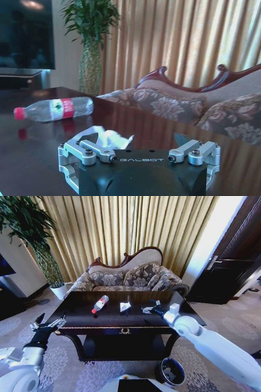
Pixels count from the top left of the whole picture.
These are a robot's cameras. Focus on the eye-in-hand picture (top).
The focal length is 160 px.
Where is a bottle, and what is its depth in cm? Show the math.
Location: (54, 110)
Endpoints: (52, 99), (54, 120)
Span in pixels = √((54 − 52)² + (120 − 99)²) = 21 px
Real span ≈ 6.2 cm
Distance = focal length × real span / span in pixels = 160 × 6.2 / 21 = 47.2 cm
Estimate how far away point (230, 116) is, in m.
1.195
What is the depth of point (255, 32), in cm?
166.2
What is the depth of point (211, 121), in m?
1.260
